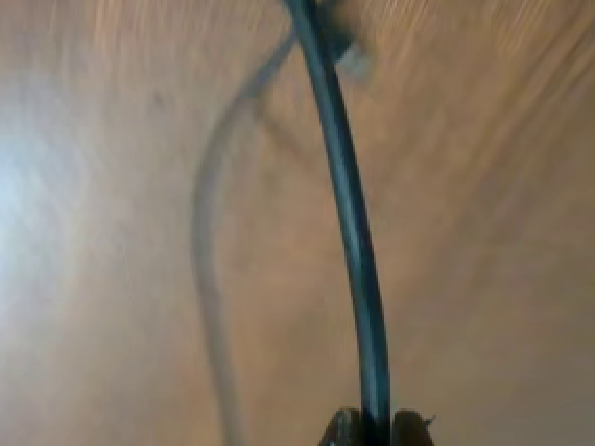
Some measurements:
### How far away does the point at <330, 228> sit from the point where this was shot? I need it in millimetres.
344

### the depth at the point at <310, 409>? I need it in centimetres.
42.4

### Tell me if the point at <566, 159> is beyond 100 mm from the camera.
Yes.

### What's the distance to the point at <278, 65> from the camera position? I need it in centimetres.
29.4

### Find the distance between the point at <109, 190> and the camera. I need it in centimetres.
33.5

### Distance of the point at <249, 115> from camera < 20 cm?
No.

